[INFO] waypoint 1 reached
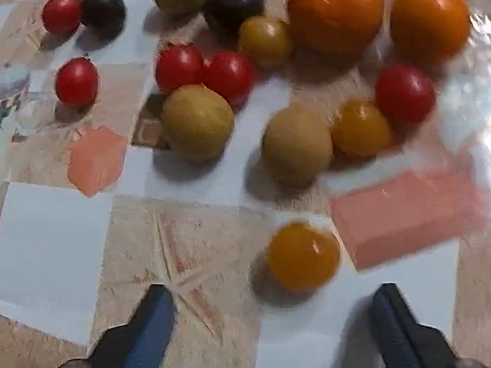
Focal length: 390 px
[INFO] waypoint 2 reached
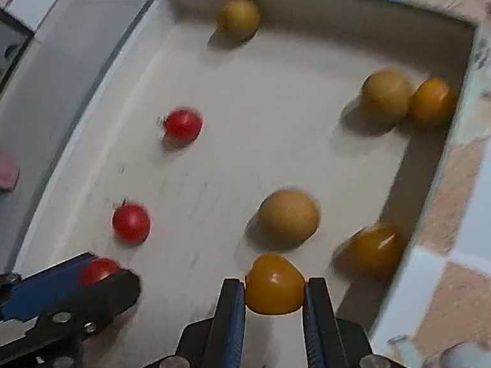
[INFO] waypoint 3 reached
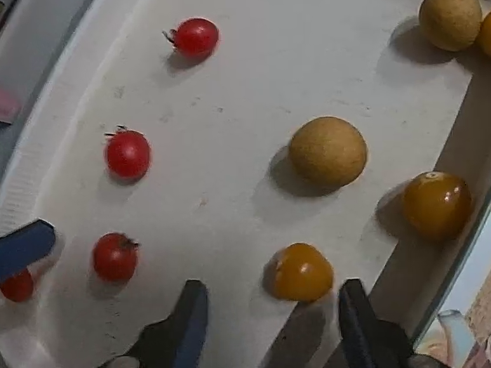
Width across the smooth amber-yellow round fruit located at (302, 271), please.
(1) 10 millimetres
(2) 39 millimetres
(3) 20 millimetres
3
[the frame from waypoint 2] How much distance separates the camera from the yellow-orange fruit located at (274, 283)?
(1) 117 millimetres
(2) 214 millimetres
1
